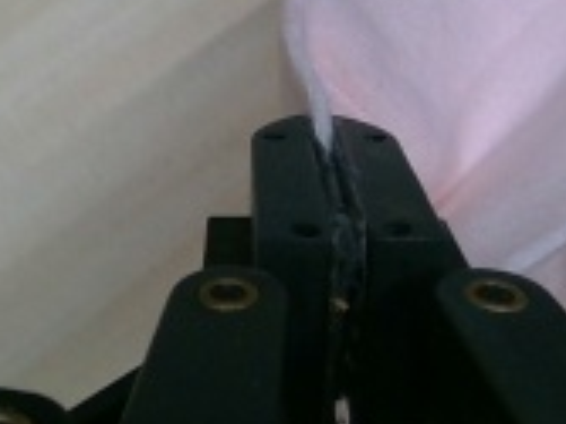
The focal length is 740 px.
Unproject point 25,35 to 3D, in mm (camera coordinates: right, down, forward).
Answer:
(-71, -48, 195)

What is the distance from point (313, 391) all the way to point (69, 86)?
0.446ft

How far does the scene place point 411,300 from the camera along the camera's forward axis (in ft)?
0.266

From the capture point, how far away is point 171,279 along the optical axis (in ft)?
0.601

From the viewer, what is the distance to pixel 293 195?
0.289ft

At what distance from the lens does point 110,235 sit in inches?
7.23

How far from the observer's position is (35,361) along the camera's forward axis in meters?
0.171

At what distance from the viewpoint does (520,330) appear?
2.71 inches

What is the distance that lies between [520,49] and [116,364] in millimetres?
113

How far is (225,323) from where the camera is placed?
69 mm

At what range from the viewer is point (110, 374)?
0.174m

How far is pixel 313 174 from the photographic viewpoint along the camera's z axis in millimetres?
93

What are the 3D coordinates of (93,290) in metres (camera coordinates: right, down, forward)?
(-0.046, 0.019, 0.179)

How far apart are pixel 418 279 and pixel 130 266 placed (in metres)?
0.114

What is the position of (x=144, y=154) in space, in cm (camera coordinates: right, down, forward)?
(-3.7, -1.5, 19.2)
